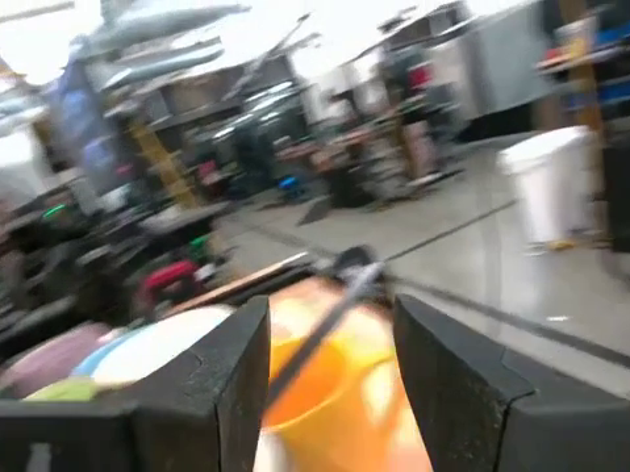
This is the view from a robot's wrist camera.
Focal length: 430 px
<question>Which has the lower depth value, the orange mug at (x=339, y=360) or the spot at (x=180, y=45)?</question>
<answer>orange mug at (x=339, y=360)</answer>
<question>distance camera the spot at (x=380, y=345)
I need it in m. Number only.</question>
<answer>0.52</answer>
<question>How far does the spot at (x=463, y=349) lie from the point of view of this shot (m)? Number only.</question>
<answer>0.08</answer>
